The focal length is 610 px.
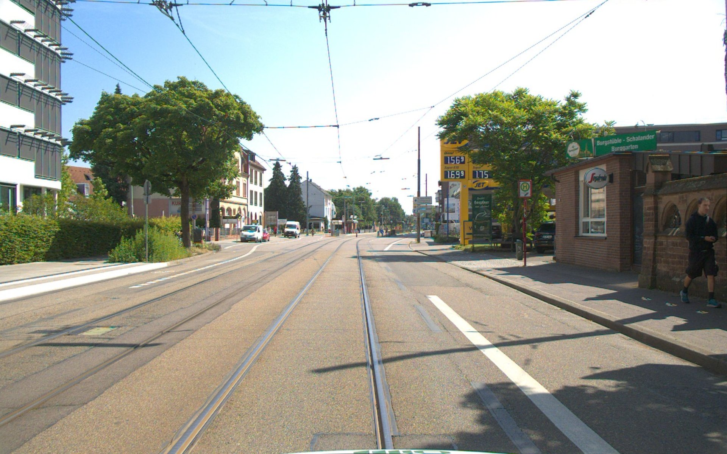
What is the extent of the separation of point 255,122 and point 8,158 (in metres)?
16.0

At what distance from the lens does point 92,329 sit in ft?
31.8

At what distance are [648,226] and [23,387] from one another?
1271 cm

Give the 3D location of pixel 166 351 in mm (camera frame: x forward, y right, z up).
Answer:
(7802, -2591, -1564)

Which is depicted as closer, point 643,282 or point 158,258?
point 643,282

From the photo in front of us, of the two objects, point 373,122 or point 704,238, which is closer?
point 704,238

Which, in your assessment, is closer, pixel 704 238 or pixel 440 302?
pixel 704 238

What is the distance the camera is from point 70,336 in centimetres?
916

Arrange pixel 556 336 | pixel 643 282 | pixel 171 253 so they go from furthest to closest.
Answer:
pixel 171 253 > pixel 643 282 > pixel 556 336

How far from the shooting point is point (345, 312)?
11.4m

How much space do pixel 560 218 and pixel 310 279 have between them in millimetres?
10394

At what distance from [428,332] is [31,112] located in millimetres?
39664

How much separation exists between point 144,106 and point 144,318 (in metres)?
25.1

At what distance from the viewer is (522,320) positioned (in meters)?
10.6

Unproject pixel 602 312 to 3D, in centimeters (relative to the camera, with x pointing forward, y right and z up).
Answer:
(1092, 416, -152)

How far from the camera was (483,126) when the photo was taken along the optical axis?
31.8 m

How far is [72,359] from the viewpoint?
7.49m

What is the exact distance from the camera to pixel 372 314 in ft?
36.4

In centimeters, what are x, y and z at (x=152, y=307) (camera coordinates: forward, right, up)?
(1238, -440, -163)

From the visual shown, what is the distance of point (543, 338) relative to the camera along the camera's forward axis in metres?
8.92

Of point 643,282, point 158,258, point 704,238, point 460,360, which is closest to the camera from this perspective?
point 460,360

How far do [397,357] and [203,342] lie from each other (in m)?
2.80

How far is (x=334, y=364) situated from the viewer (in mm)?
7045
